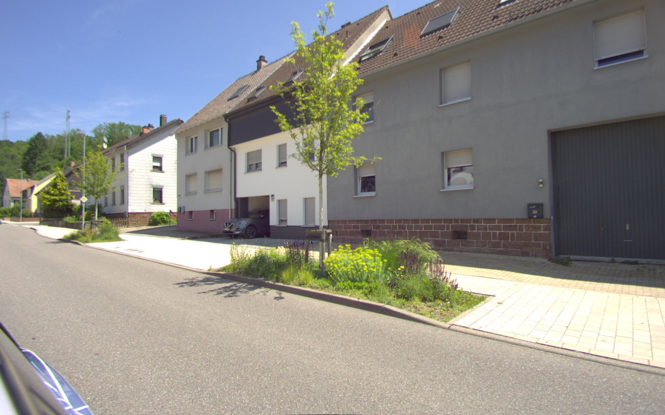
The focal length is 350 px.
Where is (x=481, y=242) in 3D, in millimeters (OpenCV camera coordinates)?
(4853, 1118, 10843)

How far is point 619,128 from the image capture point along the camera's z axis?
9074 millimetres

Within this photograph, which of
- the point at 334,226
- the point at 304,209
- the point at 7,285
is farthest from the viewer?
the point at 304,209

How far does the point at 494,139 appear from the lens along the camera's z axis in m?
10.6

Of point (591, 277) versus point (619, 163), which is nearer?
point (591, 277)

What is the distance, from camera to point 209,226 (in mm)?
21749

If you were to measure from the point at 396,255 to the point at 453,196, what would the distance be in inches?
227

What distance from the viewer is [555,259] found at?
950 centimetres

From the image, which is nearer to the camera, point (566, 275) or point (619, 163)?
point (566, 275)

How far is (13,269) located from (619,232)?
1597cm

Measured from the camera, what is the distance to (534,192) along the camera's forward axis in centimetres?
982

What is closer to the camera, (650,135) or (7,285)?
(7,285)

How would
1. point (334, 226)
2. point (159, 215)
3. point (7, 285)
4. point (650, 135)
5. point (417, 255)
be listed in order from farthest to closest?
point (159, 215), point (334, 226), point (650, 135), point (7, 285), point (417, 255)

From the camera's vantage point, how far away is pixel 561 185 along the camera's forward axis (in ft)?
32.3

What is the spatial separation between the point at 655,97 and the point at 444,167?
536 centimetres

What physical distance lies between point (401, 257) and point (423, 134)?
6797mm

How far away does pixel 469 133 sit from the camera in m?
11.1

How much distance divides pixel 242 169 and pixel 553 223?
15149 millimetres

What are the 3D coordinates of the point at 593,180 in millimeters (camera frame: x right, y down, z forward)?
(7251, -687, 9403)

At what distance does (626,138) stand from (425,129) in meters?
5.40

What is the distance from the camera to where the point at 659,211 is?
27.9 feet

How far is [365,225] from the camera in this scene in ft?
45.4

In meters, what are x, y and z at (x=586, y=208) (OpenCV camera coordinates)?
(7.14, 0.04, 9.50)
